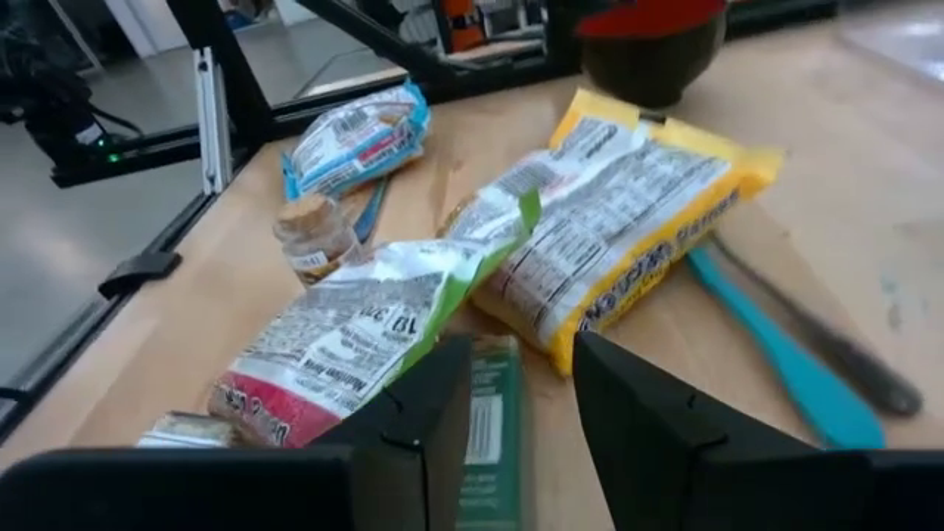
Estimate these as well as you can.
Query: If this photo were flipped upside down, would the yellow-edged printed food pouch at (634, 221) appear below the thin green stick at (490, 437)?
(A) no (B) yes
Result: (B) yes
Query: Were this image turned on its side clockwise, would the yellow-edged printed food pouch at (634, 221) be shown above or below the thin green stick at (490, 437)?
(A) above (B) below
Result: (B) below
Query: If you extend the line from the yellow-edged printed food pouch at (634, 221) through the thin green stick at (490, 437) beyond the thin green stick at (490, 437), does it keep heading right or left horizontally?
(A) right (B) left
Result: (B) left
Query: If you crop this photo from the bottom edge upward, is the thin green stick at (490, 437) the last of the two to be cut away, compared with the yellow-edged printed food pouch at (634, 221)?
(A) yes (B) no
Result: (B) no
